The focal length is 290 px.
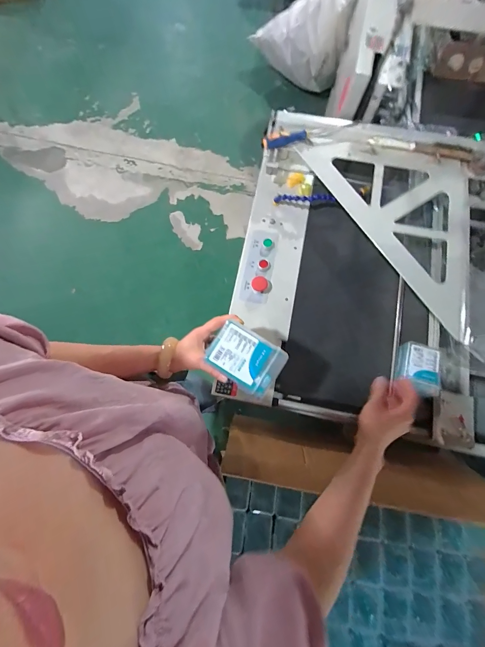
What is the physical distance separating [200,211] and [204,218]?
0.160ft

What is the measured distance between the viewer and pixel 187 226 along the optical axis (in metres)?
1.558

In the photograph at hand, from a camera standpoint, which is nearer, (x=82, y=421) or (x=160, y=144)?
(x=82, y=421)

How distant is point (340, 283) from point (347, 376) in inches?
9.10

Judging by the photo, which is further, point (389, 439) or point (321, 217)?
point (321, 217)

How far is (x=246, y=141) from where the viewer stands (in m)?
1.849

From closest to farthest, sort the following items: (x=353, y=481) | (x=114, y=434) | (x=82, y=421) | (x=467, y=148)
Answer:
(x=82, y=421), (x=114, y=434), (x=353, y=481), (x=467, y=148)

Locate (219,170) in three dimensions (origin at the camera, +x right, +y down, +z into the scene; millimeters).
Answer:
(-137, -896, 1667)

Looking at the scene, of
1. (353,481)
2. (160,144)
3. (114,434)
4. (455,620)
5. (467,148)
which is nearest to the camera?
(114,434)

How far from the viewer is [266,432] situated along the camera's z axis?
0.663 m

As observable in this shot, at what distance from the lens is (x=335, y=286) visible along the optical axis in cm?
71.6

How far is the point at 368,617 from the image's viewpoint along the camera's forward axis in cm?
54.4

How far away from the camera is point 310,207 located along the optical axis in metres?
0.759

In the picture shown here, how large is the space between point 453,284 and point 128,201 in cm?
156.7

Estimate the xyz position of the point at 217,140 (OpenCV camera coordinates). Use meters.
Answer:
(-0.160, -1.177, 1.837)

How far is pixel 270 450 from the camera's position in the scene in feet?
1.933

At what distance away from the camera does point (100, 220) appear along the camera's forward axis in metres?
1.584

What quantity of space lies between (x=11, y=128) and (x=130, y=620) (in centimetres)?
250.7

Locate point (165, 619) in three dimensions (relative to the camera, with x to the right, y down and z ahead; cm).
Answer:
(-5.1, 19.6, 18.9)

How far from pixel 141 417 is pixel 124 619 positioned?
13.6 centimetres

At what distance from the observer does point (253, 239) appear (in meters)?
0.741

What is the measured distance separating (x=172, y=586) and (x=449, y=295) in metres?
0.716

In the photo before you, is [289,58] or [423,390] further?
[289,58]
